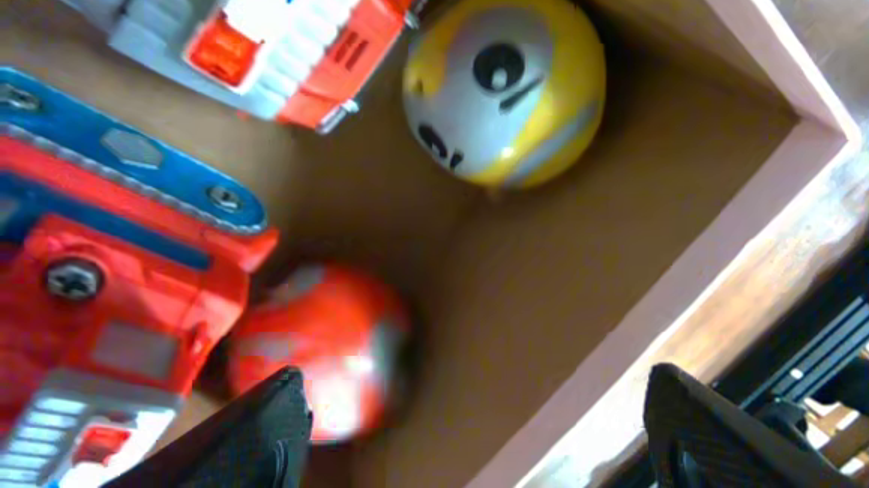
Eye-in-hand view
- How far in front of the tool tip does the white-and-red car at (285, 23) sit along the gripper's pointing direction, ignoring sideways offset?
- About 1.9 centimetres
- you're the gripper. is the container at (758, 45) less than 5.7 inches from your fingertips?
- Yes
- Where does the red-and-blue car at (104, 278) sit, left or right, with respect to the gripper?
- Left
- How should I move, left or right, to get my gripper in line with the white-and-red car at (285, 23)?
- Left
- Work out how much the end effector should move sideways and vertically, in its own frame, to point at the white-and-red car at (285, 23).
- 3.3 centimetres left, 6.6 centimetres up
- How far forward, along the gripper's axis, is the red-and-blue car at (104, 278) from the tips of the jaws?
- About 2.3 centimetres
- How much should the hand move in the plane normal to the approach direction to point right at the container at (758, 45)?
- 4.9 centimetres right, 6.2 centimetres up
